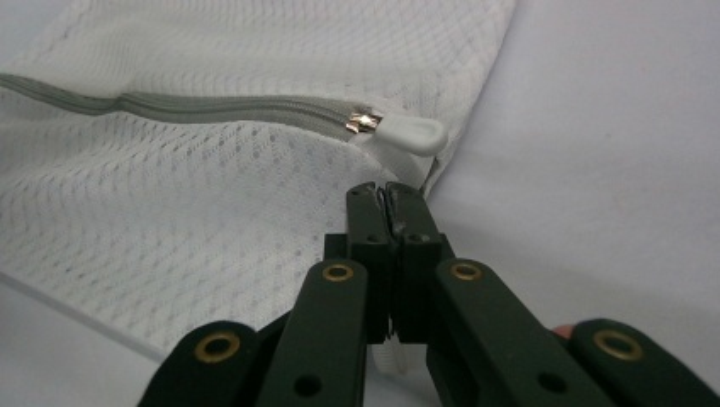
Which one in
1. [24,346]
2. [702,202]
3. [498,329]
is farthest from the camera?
[24,346]

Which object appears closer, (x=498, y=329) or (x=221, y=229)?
(x=498, y=329)

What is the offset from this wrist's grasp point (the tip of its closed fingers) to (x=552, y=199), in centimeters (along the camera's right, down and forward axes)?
(5.1, -0.8, 0.1)

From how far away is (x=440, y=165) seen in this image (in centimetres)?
12.6

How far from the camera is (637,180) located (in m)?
0.110

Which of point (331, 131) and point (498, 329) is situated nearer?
point (498, 329)

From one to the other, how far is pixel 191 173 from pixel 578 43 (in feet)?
0.512

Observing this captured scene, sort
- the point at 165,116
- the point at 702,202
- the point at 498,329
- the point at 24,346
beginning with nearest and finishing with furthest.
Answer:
the point at 498,329, the point at 702,202, the point at 24,346, the point at 165,116

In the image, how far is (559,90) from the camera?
0.136 metres

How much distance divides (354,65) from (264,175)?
76 millimetres

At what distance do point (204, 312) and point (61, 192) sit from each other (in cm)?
8.8

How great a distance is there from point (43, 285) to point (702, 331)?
0.197 meters

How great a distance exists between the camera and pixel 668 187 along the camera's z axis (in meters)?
0.107

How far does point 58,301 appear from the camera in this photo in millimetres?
123

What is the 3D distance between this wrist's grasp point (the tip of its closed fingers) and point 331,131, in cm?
3.3

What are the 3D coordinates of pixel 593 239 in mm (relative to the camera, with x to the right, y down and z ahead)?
(66, 10, 104)

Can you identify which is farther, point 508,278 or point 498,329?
point 508,278

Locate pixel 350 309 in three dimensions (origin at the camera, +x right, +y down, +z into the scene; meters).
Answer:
(-0.001, 0.017, 0.060)

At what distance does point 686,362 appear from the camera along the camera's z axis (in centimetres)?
8.4

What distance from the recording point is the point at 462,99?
131mm

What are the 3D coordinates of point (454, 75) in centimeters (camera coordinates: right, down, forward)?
(3.6, -4.8, 13.9)

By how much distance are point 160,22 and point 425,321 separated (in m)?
0.249

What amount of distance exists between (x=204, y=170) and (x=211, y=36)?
4.88 inches

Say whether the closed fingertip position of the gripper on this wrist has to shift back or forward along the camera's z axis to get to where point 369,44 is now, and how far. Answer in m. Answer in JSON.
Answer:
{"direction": "forward", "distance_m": 0.059}

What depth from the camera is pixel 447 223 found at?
0.117 meters

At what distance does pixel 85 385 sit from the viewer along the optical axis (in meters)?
0.121

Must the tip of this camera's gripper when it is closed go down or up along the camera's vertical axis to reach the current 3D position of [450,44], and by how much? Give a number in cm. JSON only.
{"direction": "up", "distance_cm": 7.5}
